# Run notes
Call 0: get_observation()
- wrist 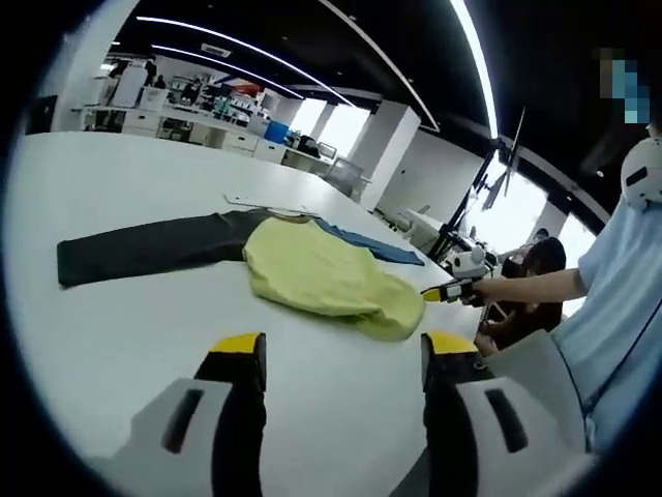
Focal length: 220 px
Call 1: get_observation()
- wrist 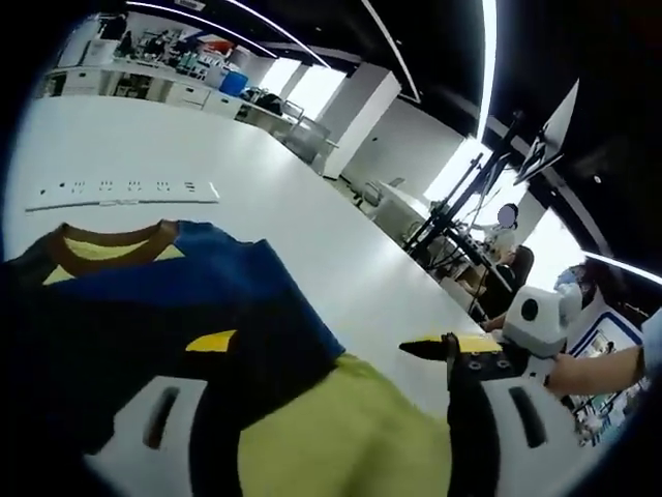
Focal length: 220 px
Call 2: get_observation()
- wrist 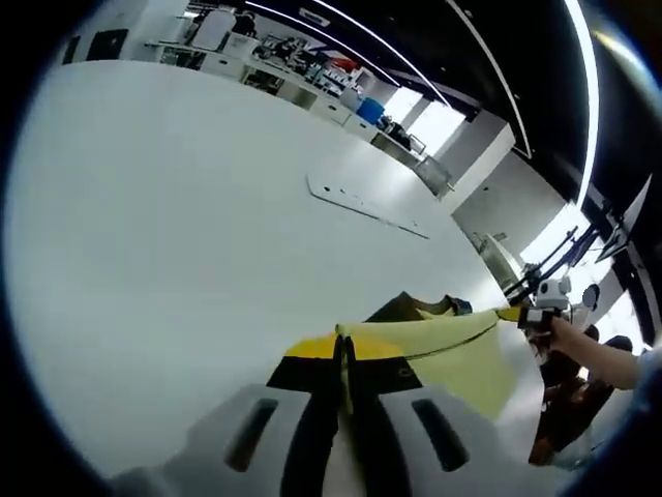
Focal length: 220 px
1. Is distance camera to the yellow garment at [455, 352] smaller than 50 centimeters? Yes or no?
yes
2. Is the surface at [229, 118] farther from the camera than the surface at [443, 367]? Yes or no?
yes
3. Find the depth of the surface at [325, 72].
about 403 centimeters
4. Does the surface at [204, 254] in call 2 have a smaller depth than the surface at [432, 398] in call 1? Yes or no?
yes
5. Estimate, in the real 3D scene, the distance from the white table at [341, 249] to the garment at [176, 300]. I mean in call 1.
about 28 centimeters
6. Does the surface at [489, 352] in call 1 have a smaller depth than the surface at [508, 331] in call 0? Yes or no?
yes
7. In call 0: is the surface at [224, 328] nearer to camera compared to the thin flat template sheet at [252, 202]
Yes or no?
yes
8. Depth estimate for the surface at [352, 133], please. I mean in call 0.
about 521 centimeters
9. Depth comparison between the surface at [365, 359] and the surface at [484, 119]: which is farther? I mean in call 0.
the surface at [484, 119]
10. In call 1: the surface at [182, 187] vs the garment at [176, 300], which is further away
the surface at [182, 187]
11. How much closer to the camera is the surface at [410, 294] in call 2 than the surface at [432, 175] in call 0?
433 centimeters
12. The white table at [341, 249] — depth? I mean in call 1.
about 37 centimeters
